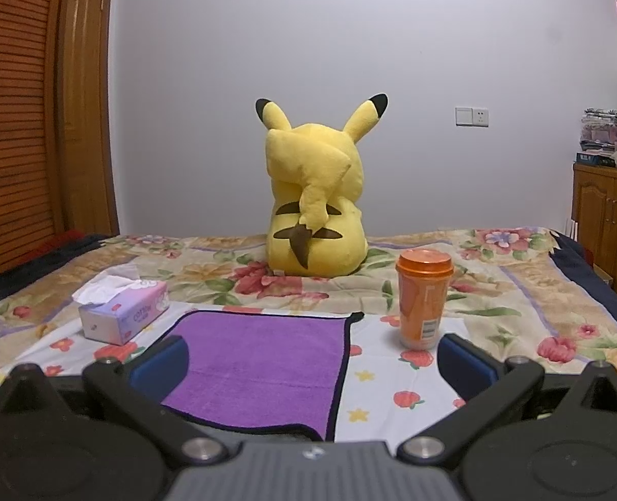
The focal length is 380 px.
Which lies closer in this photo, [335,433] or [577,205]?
[335,433]

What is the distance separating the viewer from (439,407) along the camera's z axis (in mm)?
384

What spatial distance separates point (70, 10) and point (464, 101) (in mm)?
2101

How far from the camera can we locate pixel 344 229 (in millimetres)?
861

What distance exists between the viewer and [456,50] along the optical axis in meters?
1.540

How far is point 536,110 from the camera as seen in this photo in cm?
153.4

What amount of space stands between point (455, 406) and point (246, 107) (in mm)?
1735

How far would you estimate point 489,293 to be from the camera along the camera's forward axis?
0.717m

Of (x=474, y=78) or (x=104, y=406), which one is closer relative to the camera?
(x=104, y=406)

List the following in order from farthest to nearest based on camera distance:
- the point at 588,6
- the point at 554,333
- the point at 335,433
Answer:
the point at 588,6, the point at 554,333, the point at 335,433

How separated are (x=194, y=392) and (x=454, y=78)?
1.745 m

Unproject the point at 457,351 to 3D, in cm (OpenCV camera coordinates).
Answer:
(4.8, 3.3, 11.2)

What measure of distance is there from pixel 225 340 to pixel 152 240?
72.4 centimetres

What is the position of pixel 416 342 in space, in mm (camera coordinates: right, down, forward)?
(153, 130, 510)

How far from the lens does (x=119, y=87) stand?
1850 mm

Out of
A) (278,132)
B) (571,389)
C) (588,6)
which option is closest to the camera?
(571,389)

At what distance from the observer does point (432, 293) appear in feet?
1.581

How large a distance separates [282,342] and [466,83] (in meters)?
1.610

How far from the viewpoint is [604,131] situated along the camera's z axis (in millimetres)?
1277

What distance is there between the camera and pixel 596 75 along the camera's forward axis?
1385 mm

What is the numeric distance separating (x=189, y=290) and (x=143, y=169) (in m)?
1.442

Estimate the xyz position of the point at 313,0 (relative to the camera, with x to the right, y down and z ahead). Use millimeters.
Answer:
(21, -1239, 1579)

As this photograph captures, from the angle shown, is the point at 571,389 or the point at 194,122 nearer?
the point at 571,389
